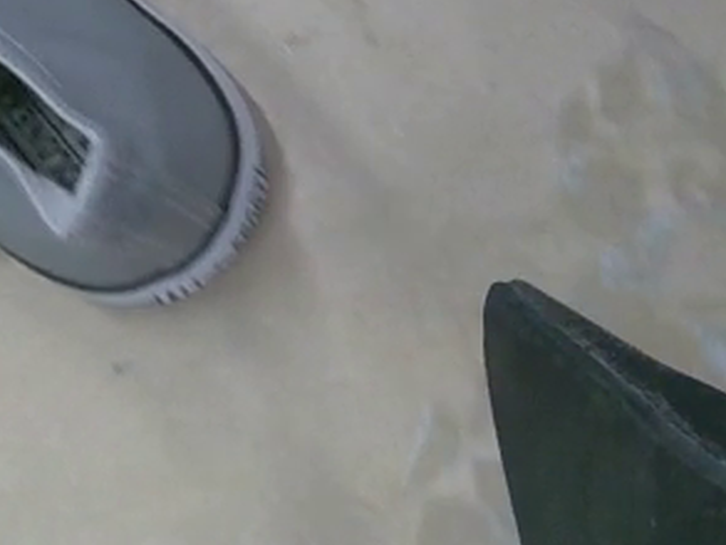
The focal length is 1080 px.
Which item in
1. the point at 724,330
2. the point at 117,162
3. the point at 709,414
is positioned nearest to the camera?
the point at 709,414

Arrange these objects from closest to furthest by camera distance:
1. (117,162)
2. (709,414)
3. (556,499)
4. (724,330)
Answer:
(709,414)
(556,499)
(117,162)
(724,330)

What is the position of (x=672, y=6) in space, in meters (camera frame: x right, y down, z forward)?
(0.072, -0.063, 0.259)

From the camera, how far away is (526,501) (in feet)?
0.45

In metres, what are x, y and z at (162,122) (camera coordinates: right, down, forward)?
(-0.043, -0.032, 0.223)

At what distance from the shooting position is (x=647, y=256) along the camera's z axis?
0.840 ft

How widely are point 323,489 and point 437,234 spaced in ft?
0.22

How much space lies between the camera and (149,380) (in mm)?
266

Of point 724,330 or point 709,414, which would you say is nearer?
point 709,414

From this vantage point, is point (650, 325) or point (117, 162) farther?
point (650, 325)

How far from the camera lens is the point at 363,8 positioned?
267 millimetres

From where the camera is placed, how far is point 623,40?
260 millimetres

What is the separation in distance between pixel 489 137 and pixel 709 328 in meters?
0.07

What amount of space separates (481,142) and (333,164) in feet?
0.12

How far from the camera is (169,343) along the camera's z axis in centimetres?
26.6

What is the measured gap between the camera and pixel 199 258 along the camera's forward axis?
0.24 m

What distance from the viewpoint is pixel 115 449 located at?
26.5 cm

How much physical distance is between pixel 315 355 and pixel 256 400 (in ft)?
0.06

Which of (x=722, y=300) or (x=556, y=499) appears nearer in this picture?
(x=556, y=499)

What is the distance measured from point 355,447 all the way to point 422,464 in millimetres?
16

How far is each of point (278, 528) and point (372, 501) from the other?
23 millimetres

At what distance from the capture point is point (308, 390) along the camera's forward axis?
0.26m

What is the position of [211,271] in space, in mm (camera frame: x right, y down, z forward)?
(-35, 0, 247)
